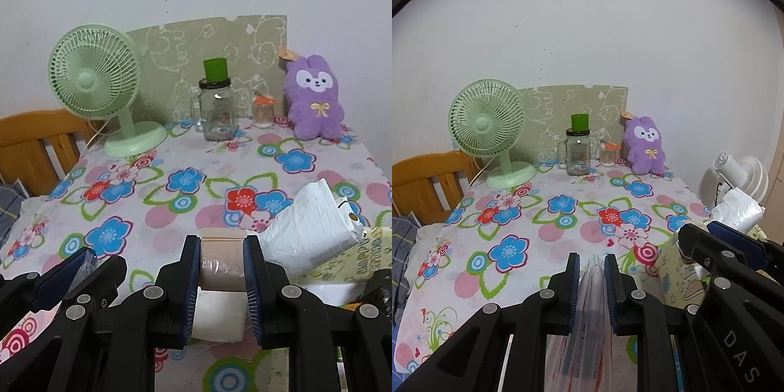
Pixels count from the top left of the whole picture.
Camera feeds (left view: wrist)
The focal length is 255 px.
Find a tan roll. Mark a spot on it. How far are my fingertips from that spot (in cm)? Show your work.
Where the fingertips would meet: at (223, 249), depth: about 12.9 cm
Tan roll: at (221, 260), depth: about 11.6 cm
Forward = object depth - fingertip depth = 11.6 - 12.9 = -1.3 cm
Right of the fingertips: about -0.1 cm
Down from the fingertips: about 0.1 cm
Straight-line distance = sqrt(forward^2 + right^2 + down^2) = sqrt((-1.3)^2 + (-0.1)^2 + 0.1^2) = 1.3 cm
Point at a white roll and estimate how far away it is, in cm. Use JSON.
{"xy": [219, 318], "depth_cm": 23.5}
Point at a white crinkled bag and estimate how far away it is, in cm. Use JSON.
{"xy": [310, 231], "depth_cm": 10.6}
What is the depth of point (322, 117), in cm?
53.3
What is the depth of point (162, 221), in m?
0.393
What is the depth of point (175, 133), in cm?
65.9
